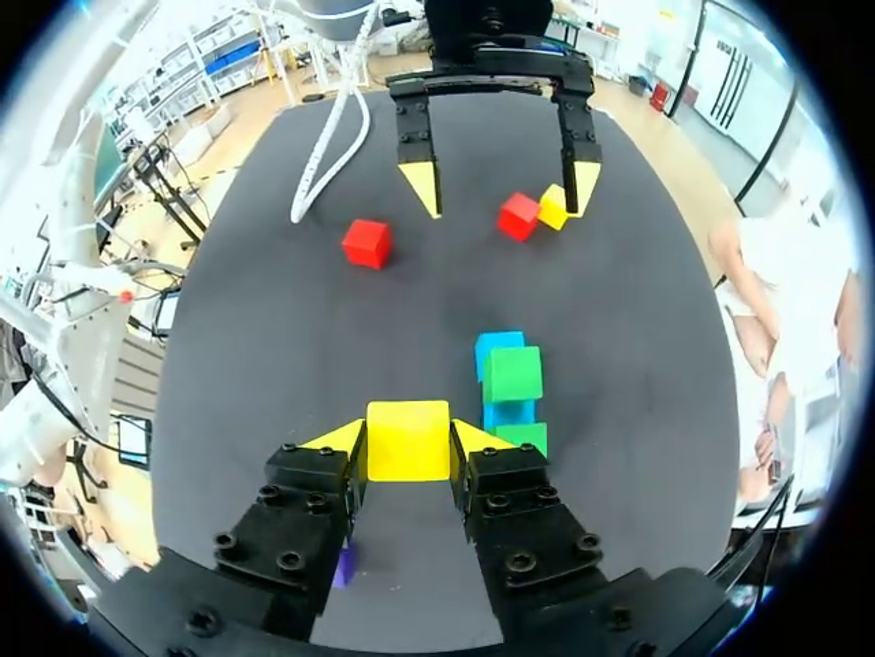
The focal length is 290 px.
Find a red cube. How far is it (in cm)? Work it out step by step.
Position in the image: (365, 245)
Edges: (362, 264), (372, 221)
Apparent size = √((372 − 362)² + (264 − 221)²) = 44 px
Physical size ≈ 3.8 cm
Distance = focal length × physical size ÷ apparent size = 290 × 3.8 ÷ 44 = 25.0 cm
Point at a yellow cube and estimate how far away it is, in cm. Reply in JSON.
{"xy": [408, 431], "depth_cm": 11.1}
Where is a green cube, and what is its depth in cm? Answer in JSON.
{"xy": [512, 375], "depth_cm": 15.2}
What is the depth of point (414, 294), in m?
0.240
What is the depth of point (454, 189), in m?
0.289
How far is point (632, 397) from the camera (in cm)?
19.2
